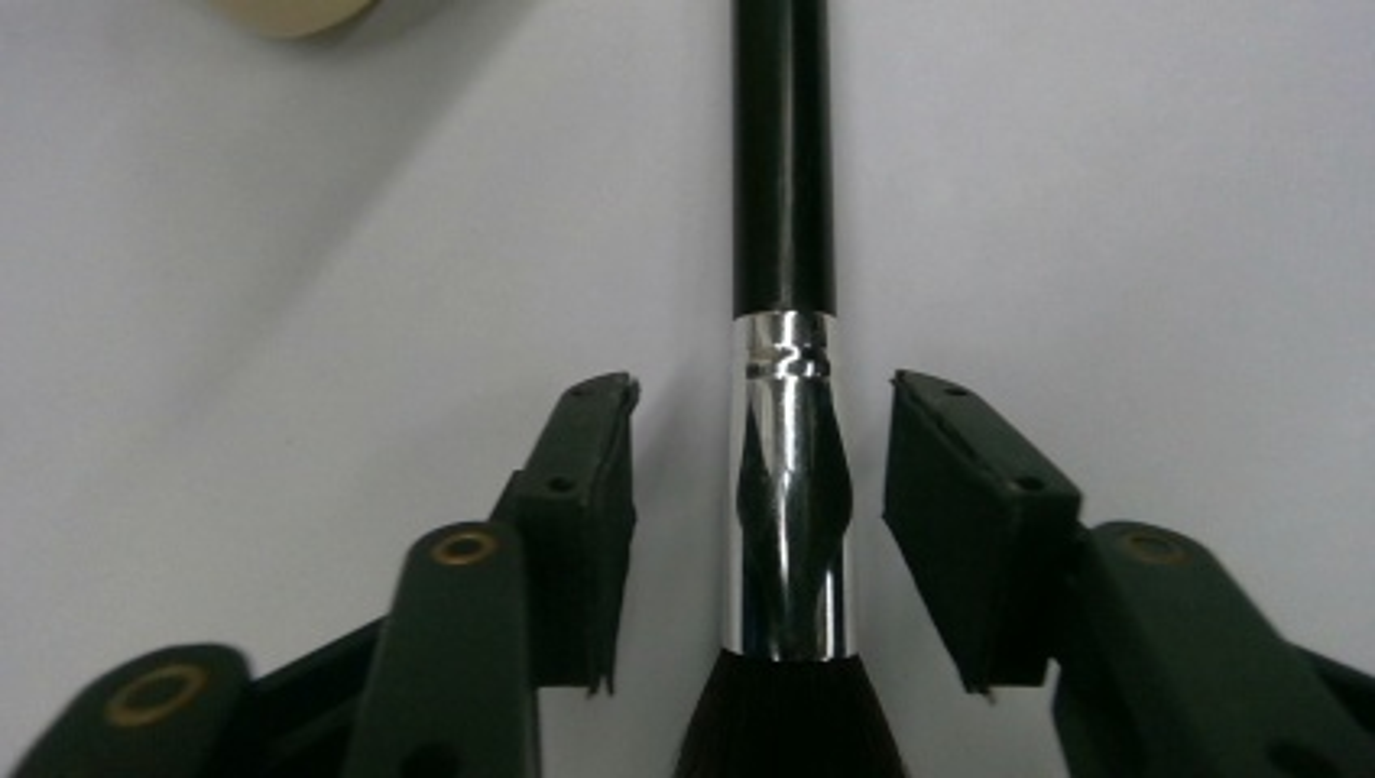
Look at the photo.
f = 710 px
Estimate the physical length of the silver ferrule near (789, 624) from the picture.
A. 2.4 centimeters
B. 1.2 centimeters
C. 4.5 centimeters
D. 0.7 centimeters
C.
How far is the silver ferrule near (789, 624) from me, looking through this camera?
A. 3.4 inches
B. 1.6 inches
A.
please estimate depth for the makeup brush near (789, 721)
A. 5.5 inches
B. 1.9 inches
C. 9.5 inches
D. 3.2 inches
D.
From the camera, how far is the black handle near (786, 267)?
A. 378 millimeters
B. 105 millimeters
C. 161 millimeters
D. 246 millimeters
B.
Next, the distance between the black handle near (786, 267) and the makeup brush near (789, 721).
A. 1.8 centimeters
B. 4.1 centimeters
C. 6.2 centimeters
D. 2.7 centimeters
C.
